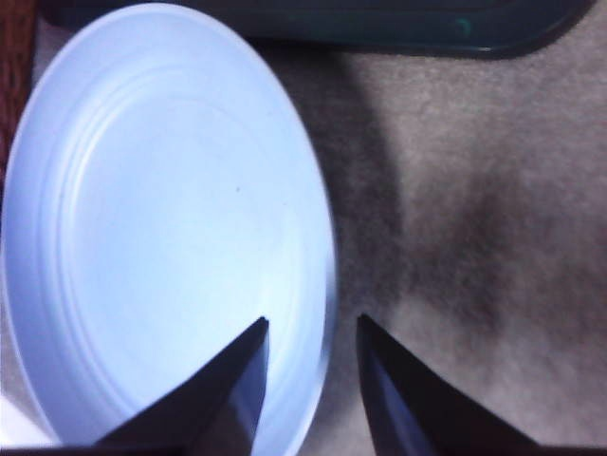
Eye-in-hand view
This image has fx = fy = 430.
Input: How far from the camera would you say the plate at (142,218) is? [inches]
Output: Maybe 7.7 inches.
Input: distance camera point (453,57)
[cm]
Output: I'd estimate 12.7 centimetres.
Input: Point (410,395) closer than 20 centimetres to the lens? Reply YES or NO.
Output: YES
